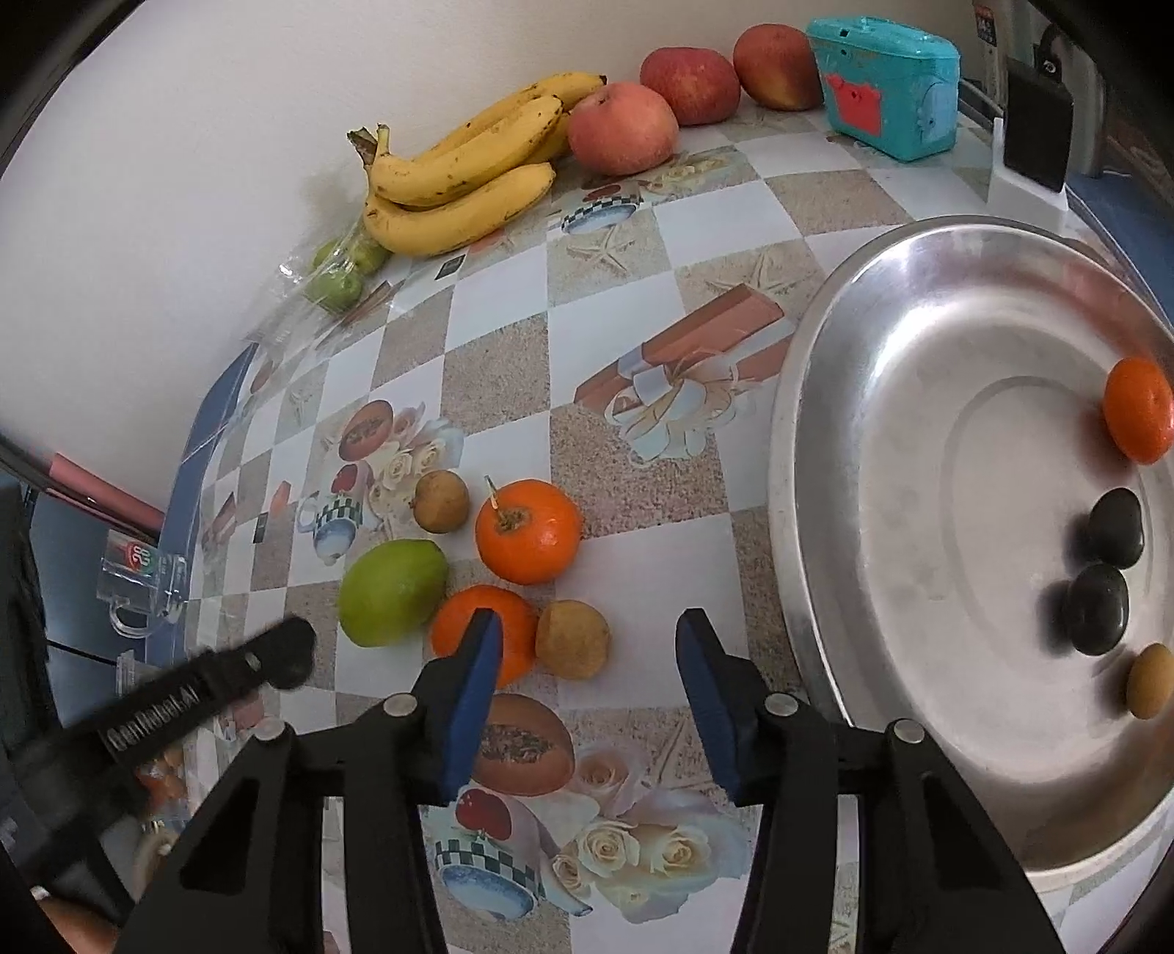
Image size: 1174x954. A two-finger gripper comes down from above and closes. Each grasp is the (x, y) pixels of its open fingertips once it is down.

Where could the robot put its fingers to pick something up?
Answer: [[382, 539], [462, 636]]

